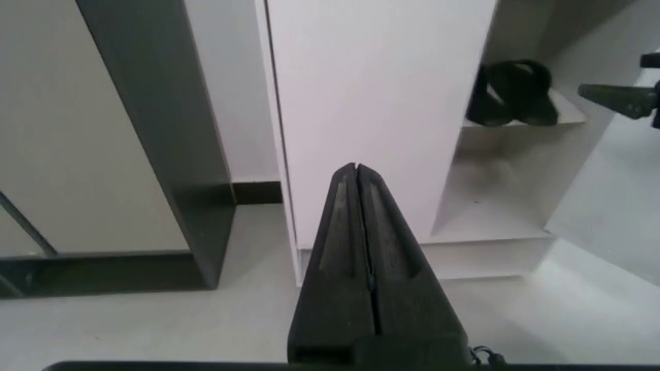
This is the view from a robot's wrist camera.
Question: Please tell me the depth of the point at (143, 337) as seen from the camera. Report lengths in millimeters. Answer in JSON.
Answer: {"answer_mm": 493}

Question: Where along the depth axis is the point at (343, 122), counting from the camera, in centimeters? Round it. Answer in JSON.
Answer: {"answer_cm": 35}

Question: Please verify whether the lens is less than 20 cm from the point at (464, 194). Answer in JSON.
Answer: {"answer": false}

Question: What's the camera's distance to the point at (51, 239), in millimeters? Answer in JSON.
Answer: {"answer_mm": 445}

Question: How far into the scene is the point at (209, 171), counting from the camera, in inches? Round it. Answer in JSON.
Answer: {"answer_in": 21}

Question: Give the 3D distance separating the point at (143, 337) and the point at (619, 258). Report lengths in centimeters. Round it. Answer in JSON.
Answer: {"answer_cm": 67}

